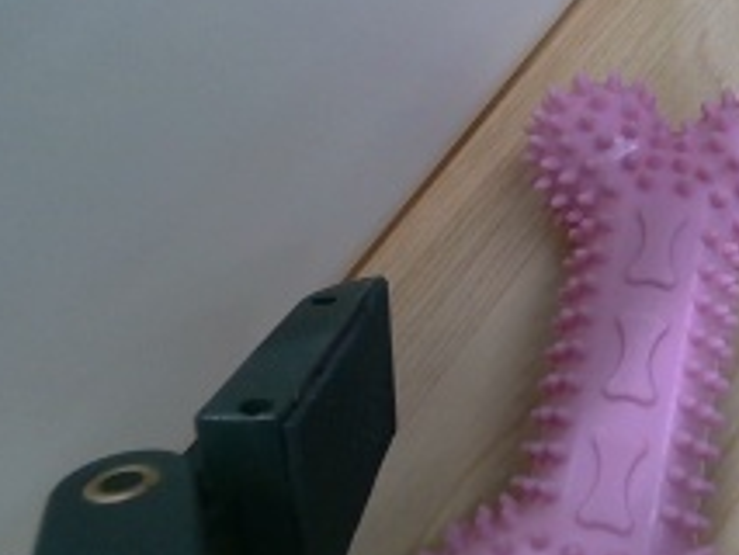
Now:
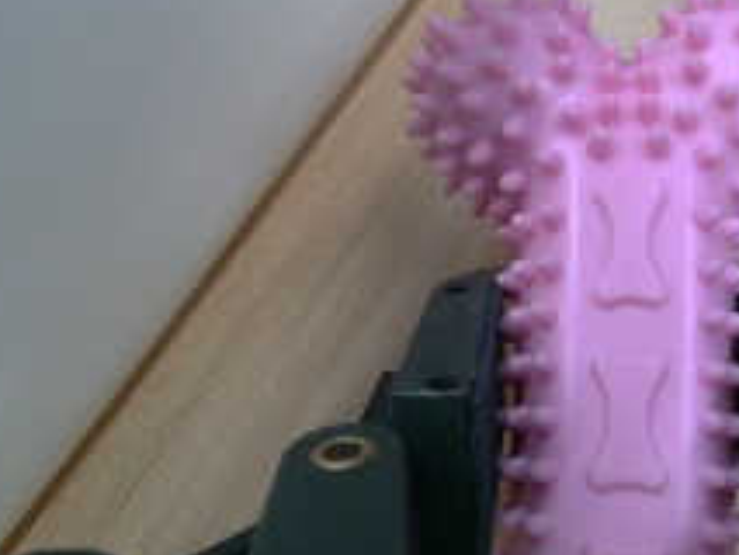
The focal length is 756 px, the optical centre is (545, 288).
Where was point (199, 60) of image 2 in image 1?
[400, 62]
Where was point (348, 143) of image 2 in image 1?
[493, 147]
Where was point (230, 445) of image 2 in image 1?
hidden
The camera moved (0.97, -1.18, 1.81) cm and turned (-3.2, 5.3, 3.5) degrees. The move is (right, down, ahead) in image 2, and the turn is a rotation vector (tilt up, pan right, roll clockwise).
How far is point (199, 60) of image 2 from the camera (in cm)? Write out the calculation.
Same point in image 1: (400, 62)
Lens distortion: small
With the camera's turn undone = (400, 62) rotated by (3.2, -5.3, -3.5) degrees = (307, 21)
Shift in x = 307 - 199 = 108 px
Pixels from centre = 307 - 545 = -238 px
Depth = (focal length * move right - pixels from centre * move ahead) / shift = (756 * 0.97 - (-238) * 1.81) / 108 = (733.32 - (-430.78)) / 108 = 1164.1 / 108 = 10.8 cm
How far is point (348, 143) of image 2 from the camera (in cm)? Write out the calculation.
Same point in image 1: (493, 147)
Lens distortion: small
With the camera's turn undone = (493, 147) rotated by (3.2, -5.3, -3.5) degrees = (411, 107)
Shift in x = 411 - 348 = 63 px
Pixels from centre = 411 - 545 = -134 px
Depth = (focal length * move right - pixels from centre * move ahead) / shift = (756 * 0.97 - (-134) * 1.81) / 63 = (733.32 - (-242.54)) / 63 = 975.86 / 63 = 15.5 cm
